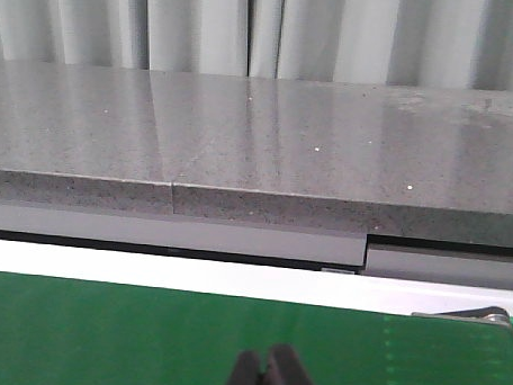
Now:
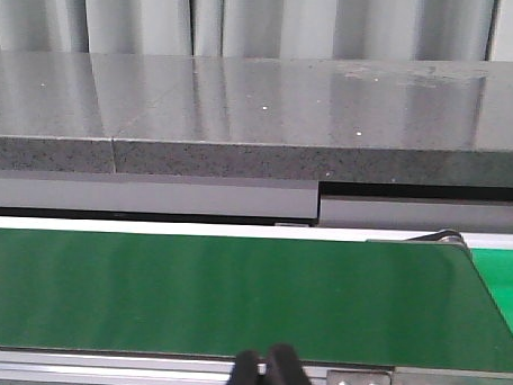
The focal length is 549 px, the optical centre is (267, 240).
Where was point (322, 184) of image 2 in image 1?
[370, 236]
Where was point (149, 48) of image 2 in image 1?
[206, 65]
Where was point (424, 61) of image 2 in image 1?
[480, 91]
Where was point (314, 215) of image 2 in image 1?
[360, 262]
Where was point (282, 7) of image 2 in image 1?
[339, 34]
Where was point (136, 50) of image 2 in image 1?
[194, 66]
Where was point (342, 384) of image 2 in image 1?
out of view
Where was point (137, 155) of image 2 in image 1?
[194, 199]
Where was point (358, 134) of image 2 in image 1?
[408, 188]
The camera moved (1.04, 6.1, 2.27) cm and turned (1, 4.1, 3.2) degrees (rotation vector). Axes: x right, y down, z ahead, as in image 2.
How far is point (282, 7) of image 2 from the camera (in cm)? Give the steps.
Same point in image 1: (339, 34)
Lens distortion: small
Without the rotation = (339, 34) rotated by (-1, -4.1, -3.2) degrees = (288, 44)
Disparity in y = 44 - 7 = 37 px
Pixels from centre = 44 - 240 = -196 px
Depth = (focal length * move down - pixels from centre * move ahead) / disparity = (549 * 6.1 - (-196) * 2.27) / 37 = (3348.9 - (-444.92)) / 37 = 3793.82 / 37 = 102.5 cm
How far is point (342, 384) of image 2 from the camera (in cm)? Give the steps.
Same point in image 1: out of view, so can't triangulate
Estimated depth ~ 29.9 cm
